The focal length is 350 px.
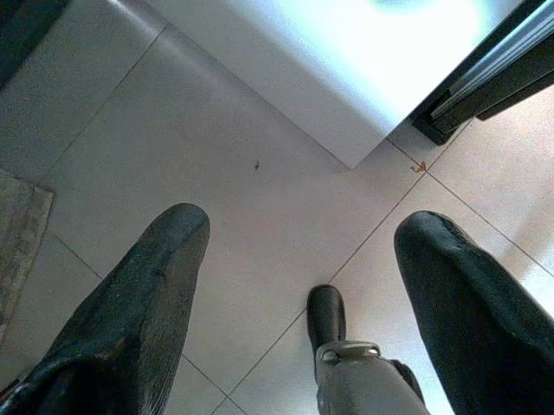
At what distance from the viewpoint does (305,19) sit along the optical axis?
0.890 ft

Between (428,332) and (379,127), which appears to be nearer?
(428,332)

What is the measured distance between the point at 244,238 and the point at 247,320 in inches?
6.12

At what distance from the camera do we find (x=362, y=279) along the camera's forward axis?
0.649 meters

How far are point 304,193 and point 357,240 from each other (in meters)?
0.134

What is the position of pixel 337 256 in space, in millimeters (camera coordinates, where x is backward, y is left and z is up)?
(-656, -107, -91)

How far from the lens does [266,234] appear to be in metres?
0.672

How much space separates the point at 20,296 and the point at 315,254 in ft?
2.048

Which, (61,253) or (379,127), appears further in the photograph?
(61,253)

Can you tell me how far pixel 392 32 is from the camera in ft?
0.705

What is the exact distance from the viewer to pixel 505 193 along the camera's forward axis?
64.3 centimetres

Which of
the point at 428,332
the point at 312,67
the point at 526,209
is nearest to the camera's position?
the point at 428,332

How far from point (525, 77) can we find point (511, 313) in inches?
17.34

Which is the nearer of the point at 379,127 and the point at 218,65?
the point at 379,127

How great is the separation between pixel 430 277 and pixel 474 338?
0.063ft

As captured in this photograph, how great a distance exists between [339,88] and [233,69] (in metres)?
0.338

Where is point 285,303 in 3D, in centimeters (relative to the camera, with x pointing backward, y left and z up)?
(-66.0, -1.0, -17.9)

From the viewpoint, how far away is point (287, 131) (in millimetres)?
679

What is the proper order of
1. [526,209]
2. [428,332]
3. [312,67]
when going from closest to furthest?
1. [428,332]
2. [312,67]
3. [526,209]

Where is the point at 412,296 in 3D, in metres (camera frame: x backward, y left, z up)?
(-0.099, -0.038, -0.025)

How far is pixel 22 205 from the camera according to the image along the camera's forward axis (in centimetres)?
74.3

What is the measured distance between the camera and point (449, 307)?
0.076 meters

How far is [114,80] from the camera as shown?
737 millimetres
